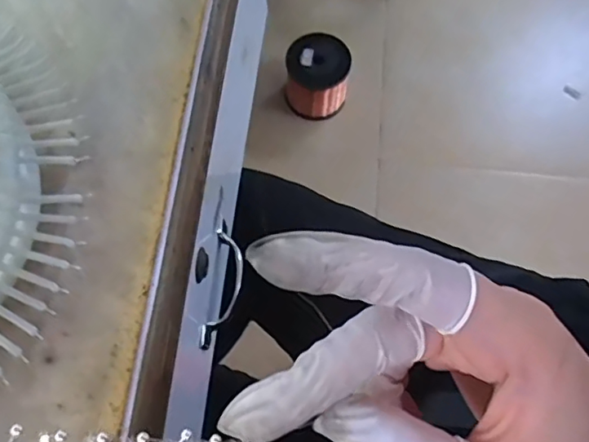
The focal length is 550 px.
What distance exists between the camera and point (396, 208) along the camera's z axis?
114.7 centimetres

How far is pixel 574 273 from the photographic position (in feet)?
3.762

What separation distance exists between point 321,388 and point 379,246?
42 millimetres

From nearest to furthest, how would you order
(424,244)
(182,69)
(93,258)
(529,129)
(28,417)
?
1. (28,417)
2. (93,258)
3. (182,69)
4. (424,244)
5. (529,129)

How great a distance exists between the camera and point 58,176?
292 mm

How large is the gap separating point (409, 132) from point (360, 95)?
129 mm

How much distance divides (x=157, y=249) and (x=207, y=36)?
133 millimetres

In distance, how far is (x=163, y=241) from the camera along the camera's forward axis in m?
0.281

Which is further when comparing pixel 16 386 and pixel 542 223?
pixel 542 223

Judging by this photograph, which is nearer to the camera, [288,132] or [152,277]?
[152,277]

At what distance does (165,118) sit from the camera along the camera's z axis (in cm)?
30.5

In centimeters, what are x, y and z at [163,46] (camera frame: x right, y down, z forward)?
(-7.6, -10.1, 32.2)

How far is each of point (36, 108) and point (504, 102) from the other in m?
1.137

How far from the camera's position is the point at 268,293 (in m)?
0.554

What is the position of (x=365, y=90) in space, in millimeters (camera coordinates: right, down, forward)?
(150, -277, 1175)

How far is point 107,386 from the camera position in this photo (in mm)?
255

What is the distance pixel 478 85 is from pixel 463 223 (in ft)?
1.062

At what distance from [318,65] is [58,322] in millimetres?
939

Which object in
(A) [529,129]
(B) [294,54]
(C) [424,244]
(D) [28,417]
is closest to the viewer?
(D) [28,417]

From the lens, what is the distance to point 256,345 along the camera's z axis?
21.54 inches

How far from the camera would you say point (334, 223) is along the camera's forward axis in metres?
0.547

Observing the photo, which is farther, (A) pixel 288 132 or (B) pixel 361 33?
(B) pixel 361 33

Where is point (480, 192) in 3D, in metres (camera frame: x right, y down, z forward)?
(0.378, -0.057, 1.125)
